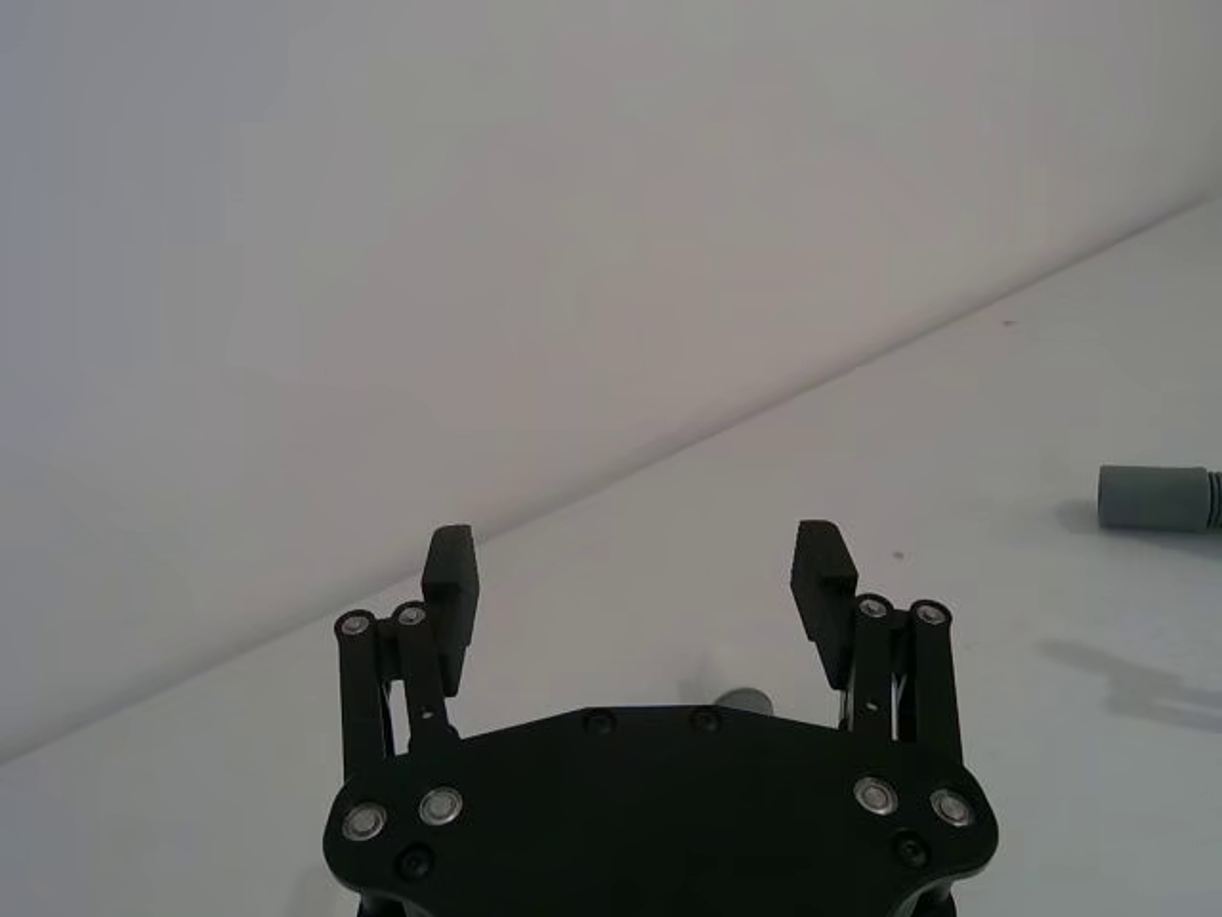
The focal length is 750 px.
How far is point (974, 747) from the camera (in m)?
0.285
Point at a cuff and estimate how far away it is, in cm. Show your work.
Position in the image: (1156, 497)
Edge pixels: (1158, 533), (1160, 467)
Size in pixels = √((1160 - 1158)² + (533 - 467)²) = 66 px
Actual size ≈ 3.2 cm
Distance = focal length × actual size / size in pixels = 750 × 3.2 / 66 = 36.4 cm
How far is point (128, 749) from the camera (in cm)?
41.3
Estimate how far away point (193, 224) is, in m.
0.366
